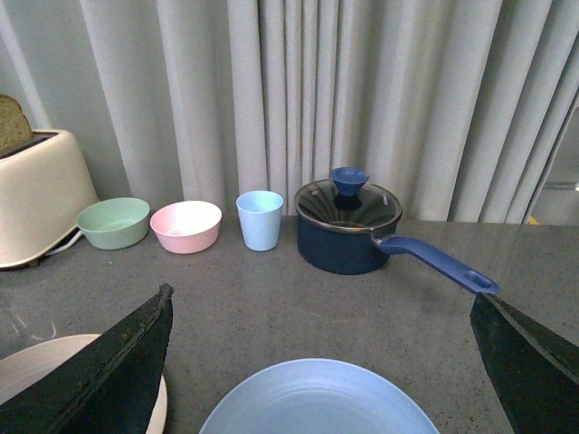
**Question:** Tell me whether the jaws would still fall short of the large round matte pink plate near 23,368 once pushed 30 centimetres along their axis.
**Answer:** No.

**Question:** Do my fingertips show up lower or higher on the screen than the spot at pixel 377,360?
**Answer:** Higher.

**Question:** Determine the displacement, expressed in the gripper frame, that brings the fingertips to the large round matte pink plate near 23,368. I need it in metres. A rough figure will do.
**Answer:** left by 0.29 / down by 0.25 / forward by 0.17

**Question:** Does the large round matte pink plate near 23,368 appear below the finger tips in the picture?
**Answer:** Yes.

